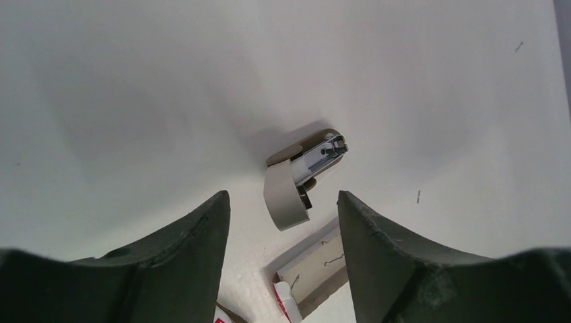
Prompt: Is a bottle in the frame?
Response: No.

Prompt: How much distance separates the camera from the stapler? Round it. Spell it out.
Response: Nineteen centimetres.

